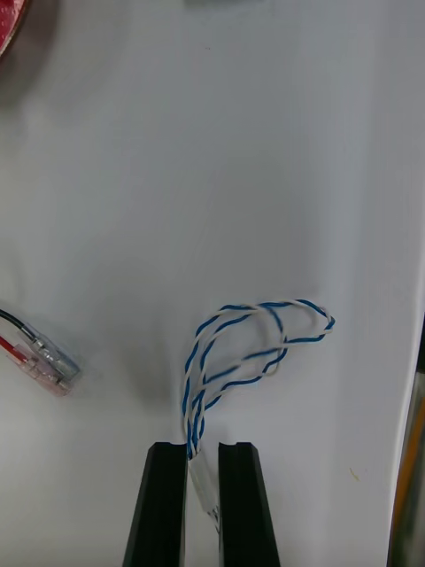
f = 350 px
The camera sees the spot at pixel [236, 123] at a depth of 10 centimetres.
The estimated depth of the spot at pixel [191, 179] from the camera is 10 centimetres.
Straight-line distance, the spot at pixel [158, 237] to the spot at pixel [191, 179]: 2 centimetres.
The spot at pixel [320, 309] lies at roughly 11 centimetres from the camera.
